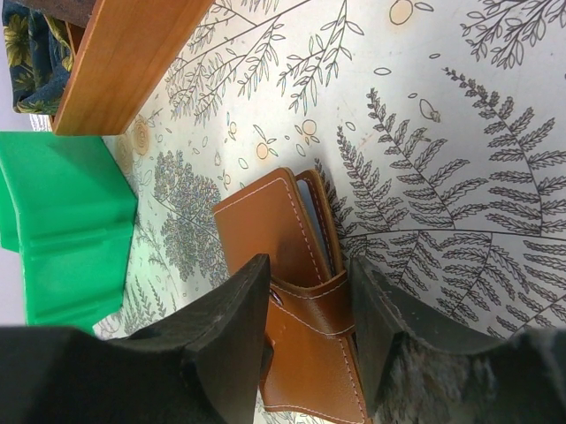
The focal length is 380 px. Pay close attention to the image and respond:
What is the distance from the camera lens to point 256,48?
17.8cm

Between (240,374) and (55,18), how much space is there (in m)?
0.23

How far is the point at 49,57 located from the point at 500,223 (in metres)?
0.31

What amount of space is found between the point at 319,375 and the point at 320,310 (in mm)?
33

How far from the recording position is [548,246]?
98 millimetres

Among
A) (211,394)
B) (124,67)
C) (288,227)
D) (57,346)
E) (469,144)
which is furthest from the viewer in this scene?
(124,67)

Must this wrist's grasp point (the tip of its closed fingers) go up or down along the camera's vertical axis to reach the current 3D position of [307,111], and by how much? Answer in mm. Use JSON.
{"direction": "up", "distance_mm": 62}

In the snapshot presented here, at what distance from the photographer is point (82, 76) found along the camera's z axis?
0.755 feet

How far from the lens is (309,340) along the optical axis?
0.15m

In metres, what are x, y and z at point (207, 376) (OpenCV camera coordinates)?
(-0.012, 0.027, 0.063)

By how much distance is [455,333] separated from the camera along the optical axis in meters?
0.07

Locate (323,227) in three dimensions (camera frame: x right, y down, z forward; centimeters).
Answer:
(1.6, 0.6, 14.9)

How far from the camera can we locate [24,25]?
0.28 m

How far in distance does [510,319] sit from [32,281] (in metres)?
0.32

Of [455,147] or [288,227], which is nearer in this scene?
[455,147]

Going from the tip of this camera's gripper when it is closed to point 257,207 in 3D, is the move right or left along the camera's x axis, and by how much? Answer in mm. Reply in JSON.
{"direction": "left", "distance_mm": 21}

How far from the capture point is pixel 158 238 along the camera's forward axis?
0.30 metres

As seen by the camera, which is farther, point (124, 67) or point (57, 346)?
point (124, 67)

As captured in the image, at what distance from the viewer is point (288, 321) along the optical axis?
15.8cm

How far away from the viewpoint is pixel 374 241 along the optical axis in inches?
5.64

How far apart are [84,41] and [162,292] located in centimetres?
18.3

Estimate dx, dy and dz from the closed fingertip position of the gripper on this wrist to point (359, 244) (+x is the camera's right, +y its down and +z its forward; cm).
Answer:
(1.9, -0.7, 0.0)

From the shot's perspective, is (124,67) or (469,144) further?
(124,67)

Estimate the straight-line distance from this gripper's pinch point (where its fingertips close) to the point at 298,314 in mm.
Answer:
21

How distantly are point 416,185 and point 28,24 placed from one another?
29.3 centimetres

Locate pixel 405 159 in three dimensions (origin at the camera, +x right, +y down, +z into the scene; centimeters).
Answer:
(4.2, -1.8, 12.8)

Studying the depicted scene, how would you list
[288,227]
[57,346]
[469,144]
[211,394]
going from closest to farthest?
1. [57,346]
2. [211,394]
3. [469,144]
4. [288,227]
